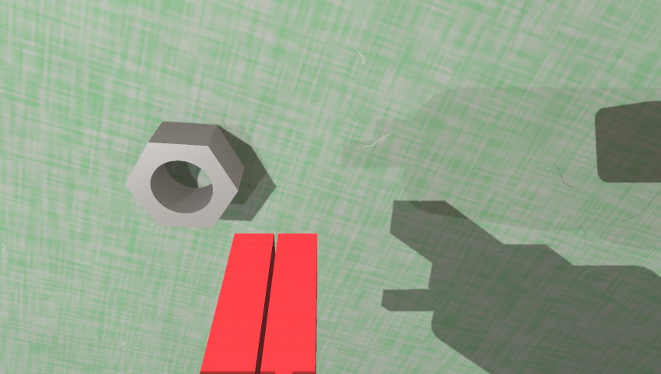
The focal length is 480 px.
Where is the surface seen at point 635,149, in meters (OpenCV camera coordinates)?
(0.112, -0.014, 0.176)

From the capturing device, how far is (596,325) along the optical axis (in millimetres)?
223

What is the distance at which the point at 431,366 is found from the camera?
0.768 ft

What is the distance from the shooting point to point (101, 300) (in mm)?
206

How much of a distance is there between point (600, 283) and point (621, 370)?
6.5 centimetres

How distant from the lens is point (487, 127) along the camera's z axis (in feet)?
0.556

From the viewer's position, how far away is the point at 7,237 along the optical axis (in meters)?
0.187

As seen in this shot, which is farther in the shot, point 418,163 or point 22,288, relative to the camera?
point 22,288

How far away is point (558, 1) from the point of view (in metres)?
0.149

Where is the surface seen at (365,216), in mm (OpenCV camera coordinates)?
(14, 11, 187)

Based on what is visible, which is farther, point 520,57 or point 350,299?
point 350,299

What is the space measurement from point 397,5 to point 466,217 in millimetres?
86

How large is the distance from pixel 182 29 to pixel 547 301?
186 millimetres

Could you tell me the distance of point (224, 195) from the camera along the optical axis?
161mm

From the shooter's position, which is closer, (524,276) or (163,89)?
(163,89)

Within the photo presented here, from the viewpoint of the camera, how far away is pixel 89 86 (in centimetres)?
15.8

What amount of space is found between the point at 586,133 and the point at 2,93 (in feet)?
0.659

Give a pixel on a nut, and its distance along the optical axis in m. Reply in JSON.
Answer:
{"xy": [179, 197], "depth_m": 0.171}
